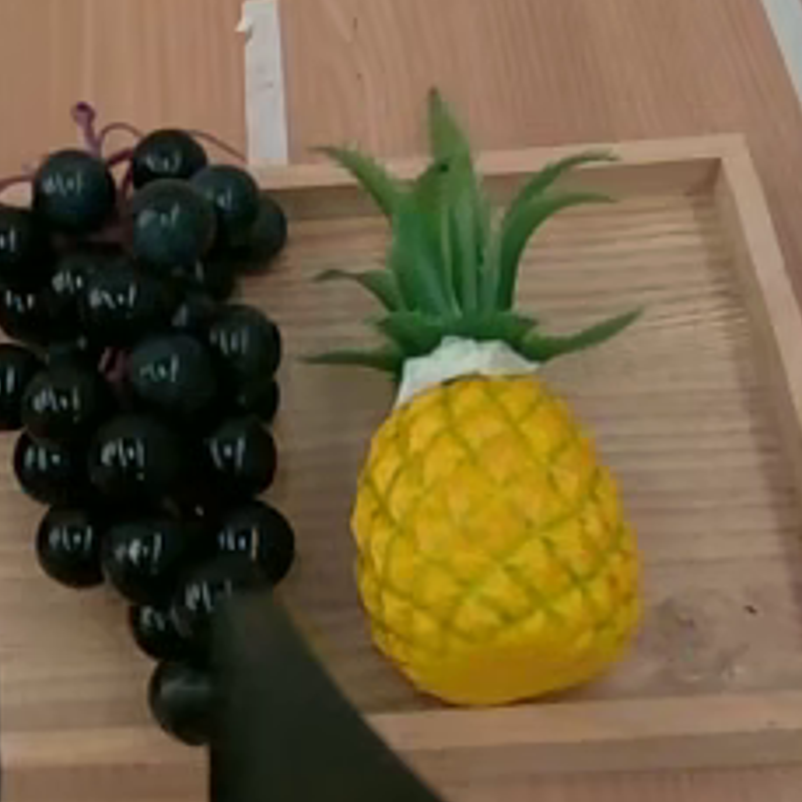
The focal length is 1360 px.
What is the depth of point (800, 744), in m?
0.286
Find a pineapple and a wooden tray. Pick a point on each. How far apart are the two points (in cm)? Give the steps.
Pineapple: at (499, 569), depth ≈ 26.1 cm
Wooden tray: at (761, 663), depth ≈ 30.1 cm
Difference in the image plane ≈ 7.2 cm
Depth difference = 30.1 − 26.1 = 4.0 cm
Straight-line distance = √(difference in the image plane² + depth difference²) = √(7.2² + 4.0²) = 8.2 cm
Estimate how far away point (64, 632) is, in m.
0.321
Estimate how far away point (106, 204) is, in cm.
33.9
